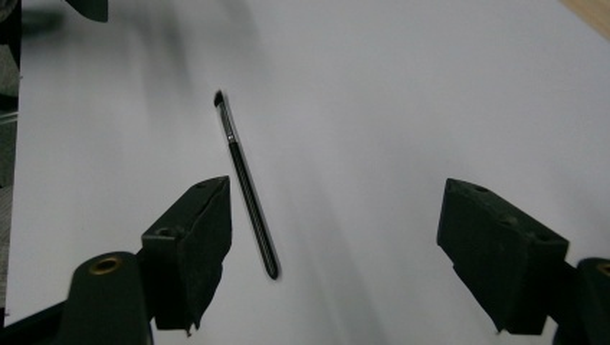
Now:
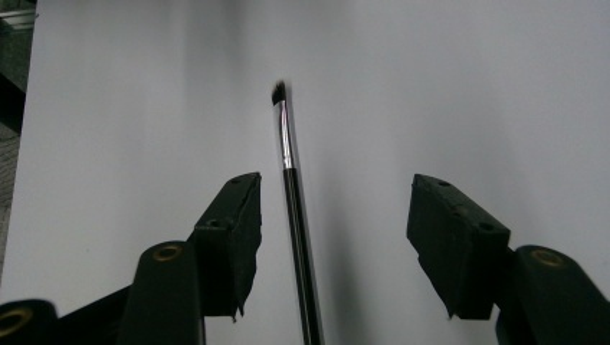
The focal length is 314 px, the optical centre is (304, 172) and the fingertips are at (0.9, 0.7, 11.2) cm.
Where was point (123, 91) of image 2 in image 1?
[98, 115]
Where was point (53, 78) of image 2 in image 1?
[41, 115]
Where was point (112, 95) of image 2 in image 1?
[91, 119]
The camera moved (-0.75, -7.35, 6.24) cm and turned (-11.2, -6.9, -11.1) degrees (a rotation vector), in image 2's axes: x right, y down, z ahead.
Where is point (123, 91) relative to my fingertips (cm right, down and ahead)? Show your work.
Match in image 1: (98, 115)
Lens distortion: small
With the camera's turn undone = (98, 115) rotated by (11.2, 6.9, 11.1) degrees = (157, 19)
Disparity in y = 19 - 91 = -72 px
Pixels from centre = 19 - 172 = -153 px
Depth = (focal length * move down - pixels from centre * move ahead) / disparity = (314 * (-7.35) - (-153) * 6.24) / (-72) = (-2307.9 - (-954.72)) / (-72) = -1353.18 / (-72) = 18.8 cm
Right of the camera = (x - centre x) * depth / focal length = (123 - 304) * 18.8 / 314 = -10.8 cm
Down from the camera = (y - centre y) * depth / focal length = (91 - 172) * 18.8 / 314 = -4.8 cm
From the fingertips = (right, down, depth) - fingertips = (-10.8, -4.8, 18.8) - (0.9, 0.7, 11.2) = (-11.7, -5.5, 7.6) cm
If I closed now, would that point be between the fingertips? no
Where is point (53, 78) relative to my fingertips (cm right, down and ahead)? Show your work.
Match in image 1: (41, 115)
Lens distortion: small
With the camera's turn undone = (41, 115) rotated by (11.2, 6.9, 11.1) degrees = (105, 10)
Disparity in y = 10 - 78 = -68 px
Pixels from centre = 10 - 172 = -162 px
Depth = (focal length * move down - pixels from centre * move ahead) / disparity = (314 * (-7.35) - (-162) * 6.24) / (-68) = (-2307.9 - (-1010.88)) / (-68) = -1297.02 / (-68) = 19.1 cm
Right of the camera ~ -15.4 cm
Down from the camera ~ -5.8 cm
From the fingertips = (right, down, depth) - fingertips = (-15.4, -5.8, 19.1) - (0.9, 0.7, 11.2) = (-16.3, -6.5, 7.9) cm
If I closed now, would that point be between the fingertips? no
